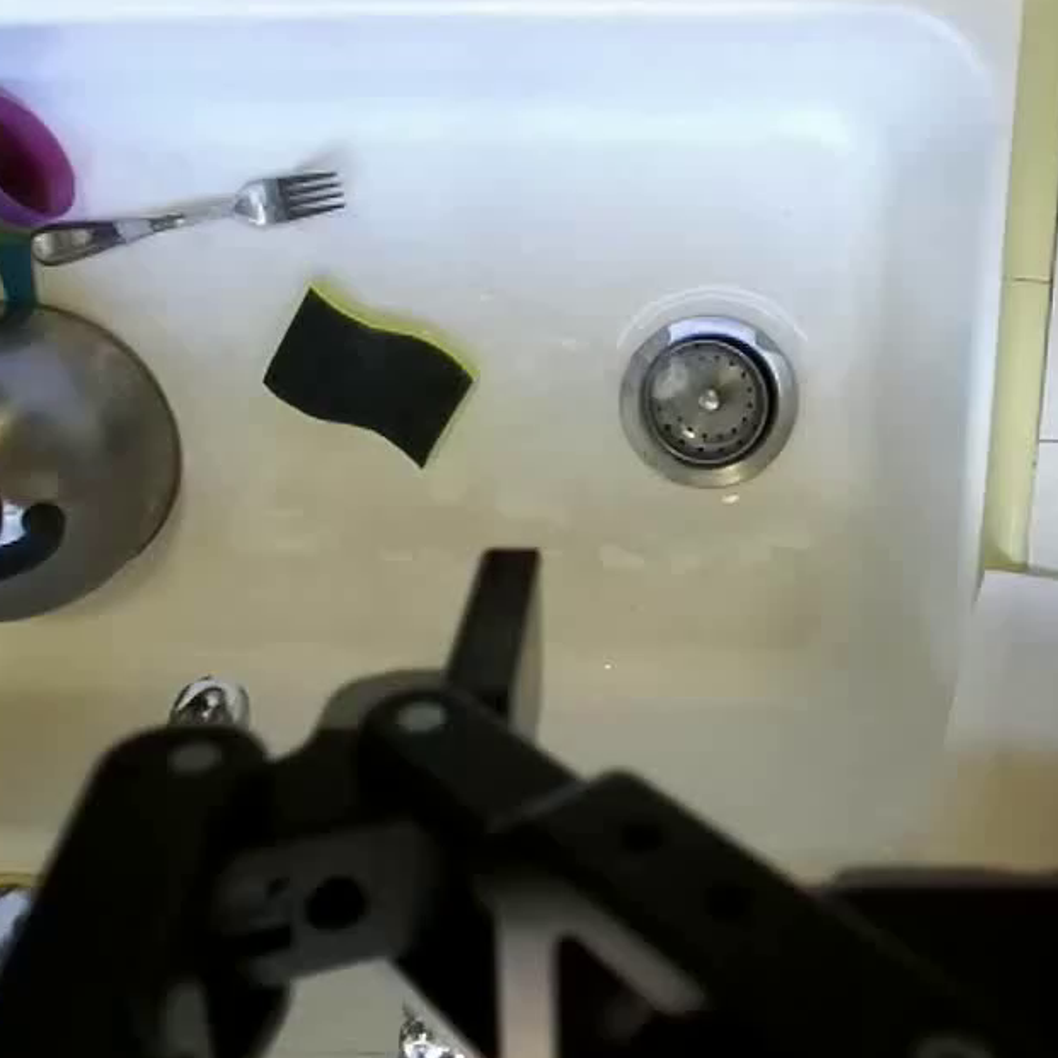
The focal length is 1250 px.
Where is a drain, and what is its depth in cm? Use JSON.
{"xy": [709, 401], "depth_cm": 79.4}
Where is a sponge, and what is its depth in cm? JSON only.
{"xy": [370, 370], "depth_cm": 78.8}
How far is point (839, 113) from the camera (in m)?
0.721
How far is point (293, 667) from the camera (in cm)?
85.4
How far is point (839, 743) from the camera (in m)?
0.782
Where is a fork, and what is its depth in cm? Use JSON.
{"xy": [266, 201], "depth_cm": 76.1}
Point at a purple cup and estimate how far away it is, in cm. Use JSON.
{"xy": [17, 161], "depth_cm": 74.7}
